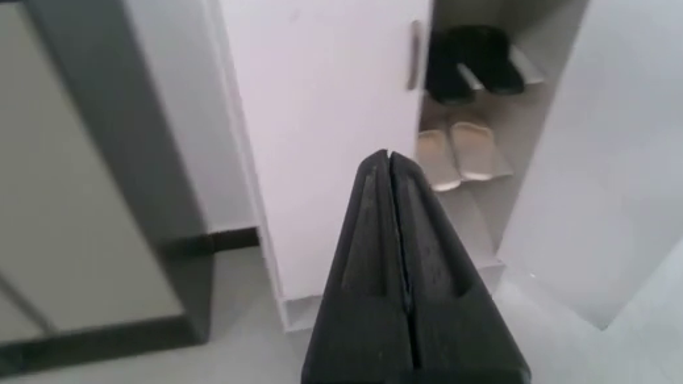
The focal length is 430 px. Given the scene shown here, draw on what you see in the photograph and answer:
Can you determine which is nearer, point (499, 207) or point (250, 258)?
point (499, 207)

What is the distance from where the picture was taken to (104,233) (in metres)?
0.67

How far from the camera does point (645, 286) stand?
1016 millimetres

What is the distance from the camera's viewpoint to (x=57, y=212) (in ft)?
2.04

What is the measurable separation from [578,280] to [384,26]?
595 millimetres

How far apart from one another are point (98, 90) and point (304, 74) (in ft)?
0.89

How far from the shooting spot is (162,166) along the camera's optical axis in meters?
0.80

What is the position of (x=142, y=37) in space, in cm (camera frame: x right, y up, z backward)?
(-33.7, 26.3, -73.2)

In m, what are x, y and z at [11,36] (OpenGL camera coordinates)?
(-0.342, 0.162, -0.449)

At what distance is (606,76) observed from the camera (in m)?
0.58

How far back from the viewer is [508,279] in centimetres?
104.1

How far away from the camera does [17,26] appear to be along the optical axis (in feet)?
1.46

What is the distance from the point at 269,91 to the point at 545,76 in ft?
1.44

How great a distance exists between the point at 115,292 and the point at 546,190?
2.547 ft

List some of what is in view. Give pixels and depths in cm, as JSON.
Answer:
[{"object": "open door", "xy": [645, 140], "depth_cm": 57.7}]

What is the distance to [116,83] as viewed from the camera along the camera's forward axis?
0.62 metres

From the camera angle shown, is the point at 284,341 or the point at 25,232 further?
the point at 284,341

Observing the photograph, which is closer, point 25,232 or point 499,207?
point 25,232
